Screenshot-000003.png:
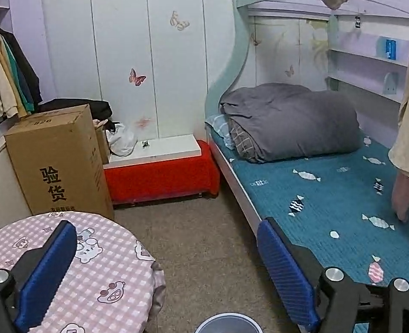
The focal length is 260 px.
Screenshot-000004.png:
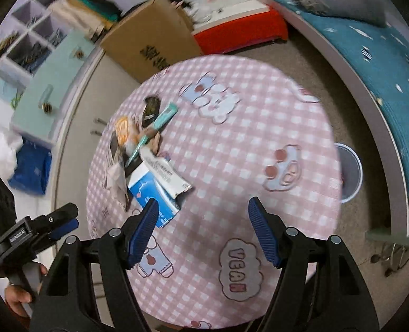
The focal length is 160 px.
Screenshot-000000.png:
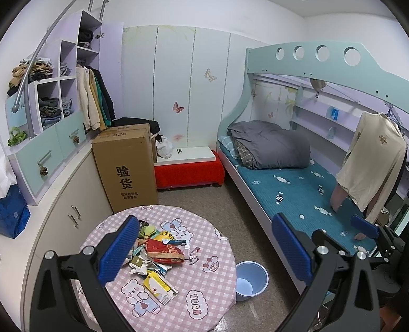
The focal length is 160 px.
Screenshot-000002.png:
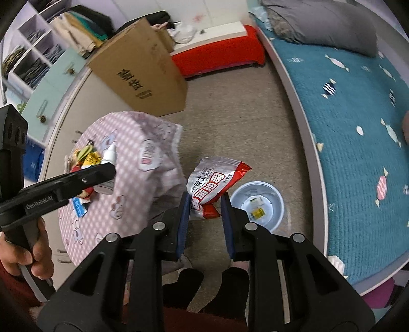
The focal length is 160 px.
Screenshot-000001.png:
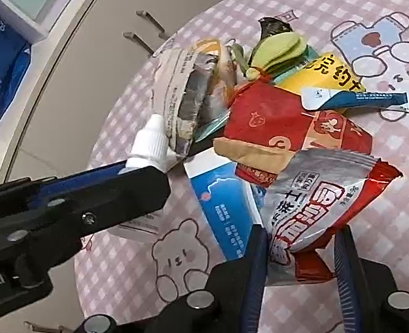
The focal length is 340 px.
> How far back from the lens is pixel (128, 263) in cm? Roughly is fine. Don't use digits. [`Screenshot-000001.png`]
thirty-eight centimetres
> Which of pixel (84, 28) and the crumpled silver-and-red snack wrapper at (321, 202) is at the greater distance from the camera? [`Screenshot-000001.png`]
pixel (84, 28)
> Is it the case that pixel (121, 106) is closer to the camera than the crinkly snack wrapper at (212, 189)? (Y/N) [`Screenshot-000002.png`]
N
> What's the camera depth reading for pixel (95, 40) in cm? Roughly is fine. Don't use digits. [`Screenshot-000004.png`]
sixty-seven centimetres
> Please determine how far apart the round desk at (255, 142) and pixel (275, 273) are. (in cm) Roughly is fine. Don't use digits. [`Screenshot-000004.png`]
eighteen centimetres
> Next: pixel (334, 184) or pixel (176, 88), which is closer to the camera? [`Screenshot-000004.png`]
pixel (334, 184)
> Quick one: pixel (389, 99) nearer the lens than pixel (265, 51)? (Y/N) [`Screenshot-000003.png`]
Y
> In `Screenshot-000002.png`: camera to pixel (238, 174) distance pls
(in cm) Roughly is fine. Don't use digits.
twelve centimetres
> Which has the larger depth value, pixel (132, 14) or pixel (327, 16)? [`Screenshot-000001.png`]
pixel (132, 14)
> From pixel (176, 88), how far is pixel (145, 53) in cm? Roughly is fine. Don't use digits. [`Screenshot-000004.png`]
seventy-five centimetres
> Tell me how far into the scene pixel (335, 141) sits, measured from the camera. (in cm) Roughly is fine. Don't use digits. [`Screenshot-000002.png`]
forty-four centimetres
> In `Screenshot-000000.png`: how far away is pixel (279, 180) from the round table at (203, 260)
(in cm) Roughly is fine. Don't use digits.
one hundred sixteen centimetres
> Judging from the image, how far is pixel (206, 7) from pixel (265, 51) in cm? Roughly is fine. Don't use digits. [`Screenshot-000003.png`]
fifty-six centimetres
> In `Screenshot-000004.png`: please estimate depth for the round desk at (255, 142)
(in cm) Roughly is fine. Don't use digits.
twenty-two centimetres
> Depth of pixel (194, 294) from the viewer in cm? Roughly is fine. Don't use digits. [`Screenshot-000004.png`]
nineteen centimetres
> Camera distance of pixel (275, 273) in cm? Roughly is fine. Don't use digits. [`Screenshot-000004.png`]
sixteen centimetres
